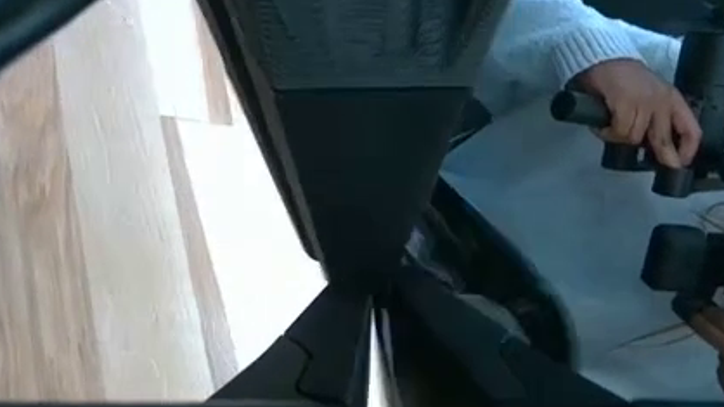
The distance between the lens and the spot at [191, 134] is 252 mm.
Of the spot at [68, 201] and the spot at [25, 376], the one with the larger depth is the spot at [68, 201].
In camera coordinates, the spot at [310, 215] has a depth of 80 mm.
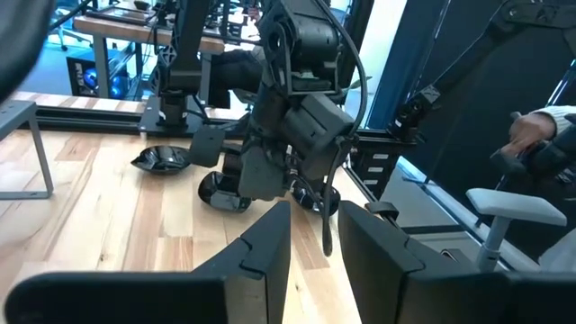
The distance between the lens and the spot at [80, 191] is 424 mm.
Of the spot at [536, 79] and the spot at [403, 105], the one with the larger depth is the spot at [536, 79].
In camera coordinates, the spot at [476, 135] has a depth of 2014 mm.
